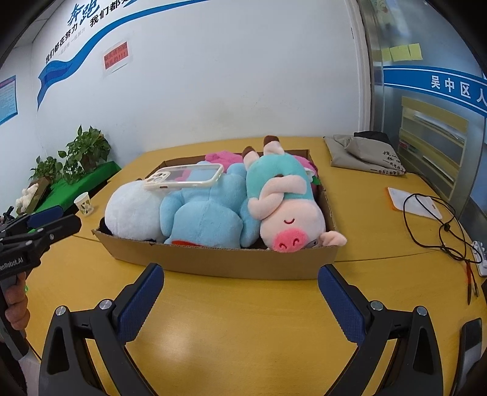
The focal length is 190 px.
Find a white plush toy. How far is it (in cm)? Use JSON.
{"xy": [132, 208], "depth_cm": 32.2}
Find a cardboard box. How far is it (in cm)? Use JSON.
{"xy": [251, 263], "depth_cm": 26.2}
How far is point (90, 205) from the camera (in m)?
0.548
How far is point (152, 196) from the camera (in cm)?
33.2
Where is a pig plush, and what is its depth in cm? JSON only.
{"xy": [279, 194], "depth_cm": 26.4}
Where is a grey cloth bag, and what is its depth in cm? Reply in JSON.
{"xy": [350, 151], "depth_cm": 55.5}
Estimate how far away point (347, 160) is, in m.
0.542
